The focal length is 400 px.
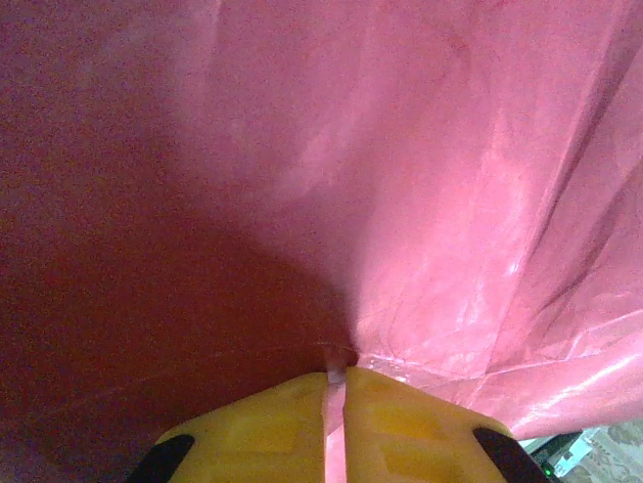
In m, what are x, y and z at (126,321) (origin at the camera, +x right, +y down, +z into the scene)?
(-0.031, 0.013, 0.062)

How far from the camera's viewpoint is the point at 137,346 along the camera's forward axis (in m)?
0.066

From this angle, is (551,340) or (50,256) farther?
(551,340)

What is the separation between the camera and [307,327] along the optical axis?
82 millimetres

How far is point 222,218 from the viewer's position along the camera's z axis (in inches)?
2.41

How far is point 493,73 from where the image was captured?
71mm

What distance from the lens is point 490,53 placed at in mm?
68

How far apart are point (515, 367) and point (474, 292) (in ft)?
0.183

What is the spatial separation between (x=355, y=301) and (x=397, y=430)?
0.026 m

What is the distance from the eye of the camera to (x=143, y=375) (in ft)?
0.228

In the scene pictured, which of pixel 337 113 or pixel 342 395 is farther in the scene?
pixel 342 395

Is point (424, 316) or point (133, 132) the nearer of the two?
point (133, 132)

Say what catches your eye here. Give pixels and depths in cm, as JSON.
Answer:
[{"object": "paper", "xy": [404, 201], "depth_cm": 7.7}]

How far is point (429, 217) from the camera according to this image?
3.28 inches

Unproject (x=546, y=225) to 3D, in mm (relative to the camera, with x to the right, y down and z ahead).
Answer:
(62, -4, 108)

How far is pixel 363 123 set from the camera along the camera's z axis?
6.4 centimetres

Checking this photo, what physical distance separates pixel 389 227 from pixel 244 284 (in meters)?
0.030

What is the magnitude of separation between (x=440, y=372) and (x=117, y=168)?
10.7 cm
